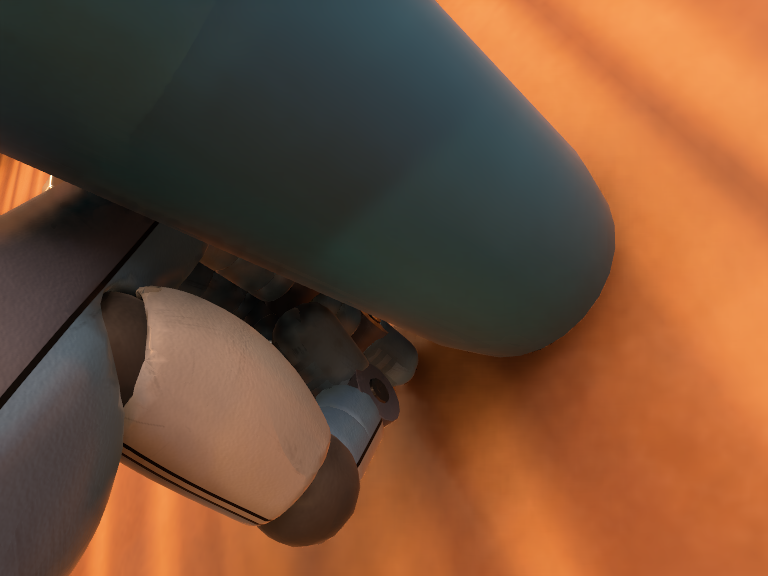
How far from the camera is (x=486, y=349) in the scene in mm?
131

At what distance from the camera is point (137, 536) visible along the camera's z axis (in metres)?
0.23

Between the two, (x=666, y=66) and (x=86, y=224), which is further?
(x=666, y=66)

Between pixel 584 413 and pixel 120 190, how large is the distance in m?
0.10

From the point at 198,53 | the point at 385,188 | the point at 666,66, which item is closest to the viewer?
the point at 198,53

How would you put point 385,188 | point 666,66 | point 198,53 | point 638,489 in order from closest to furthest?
point 198,53, point 385,188, point 638,489, point 666,66

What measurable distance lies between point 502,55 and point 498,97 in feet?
0.30

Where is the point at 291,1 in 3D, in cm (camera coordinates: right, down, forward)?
(-1.1, -3.3, 6.7)

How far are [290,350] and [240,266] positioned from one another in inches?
0.87

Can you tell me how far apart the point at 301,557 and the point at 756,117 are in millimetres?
156

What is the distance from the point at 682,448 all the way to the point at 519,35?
0.13 metres

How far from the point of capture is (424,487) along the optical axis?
145 mm

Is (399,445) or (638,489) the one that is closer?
(638,489)

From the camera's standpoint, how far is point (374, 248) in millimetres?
93

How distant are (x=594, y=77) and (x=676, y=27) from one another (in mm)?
21

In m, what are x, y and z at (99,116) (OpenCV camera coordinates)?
(-0.032, -0.019, 0.065)

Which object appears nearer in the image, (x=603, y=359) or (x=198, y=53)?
(x=198, y=53)

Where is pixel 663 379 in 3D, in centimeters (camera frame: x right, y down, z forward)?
(5.5, 1.8, 11.5)

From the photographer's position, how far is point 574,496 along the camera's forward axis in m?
0.12

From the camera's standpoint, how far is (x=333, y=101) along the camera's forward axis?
0.07 meters

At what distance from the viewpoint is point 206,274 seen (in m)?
0.14

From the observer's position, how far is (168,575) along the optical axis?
8.10 inches

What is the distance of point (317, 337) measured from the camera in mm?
120
